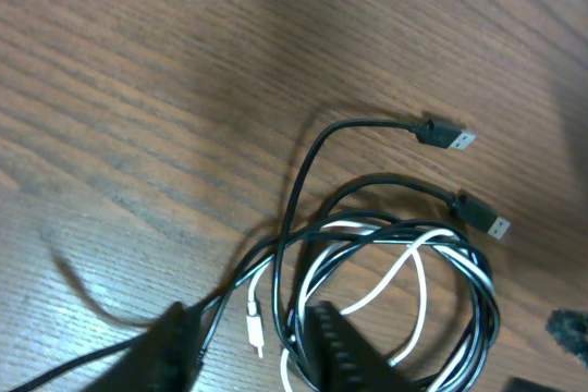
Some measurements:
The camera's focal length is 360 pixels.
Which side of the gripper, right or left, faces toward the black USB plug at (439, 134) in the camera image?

right

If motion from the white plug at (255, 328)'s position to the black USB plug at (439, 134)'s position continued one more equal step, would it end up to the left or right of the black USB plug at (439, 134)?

right

